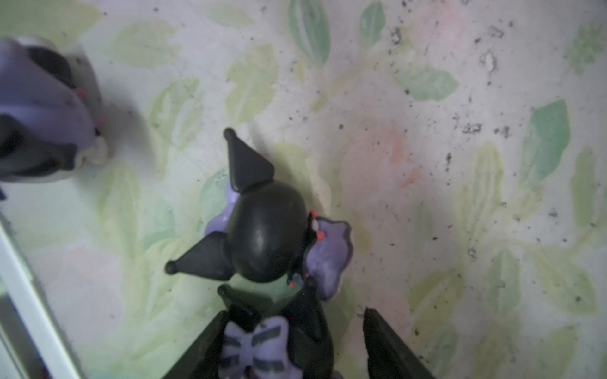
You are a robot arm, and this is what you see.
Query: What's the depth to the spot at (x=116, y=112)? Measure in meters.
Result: 0.09 meters, roughly.
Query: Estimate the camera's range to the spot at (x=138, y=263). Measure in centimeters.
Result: Somewhere near 9 centimeters.
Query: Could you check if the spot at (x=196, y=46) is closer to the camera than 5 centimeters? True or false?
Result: false
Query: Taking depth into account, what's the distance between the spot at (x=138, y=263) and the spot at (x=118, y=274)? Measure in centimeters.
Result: Around 1 centimeter.
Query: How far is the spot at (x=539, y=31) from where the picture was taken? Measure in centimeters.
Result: It's roughly 12 centimeters from the lens.
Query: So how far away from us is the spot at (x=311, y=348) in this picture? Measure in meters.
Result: I'd estimate 0.08 meters.
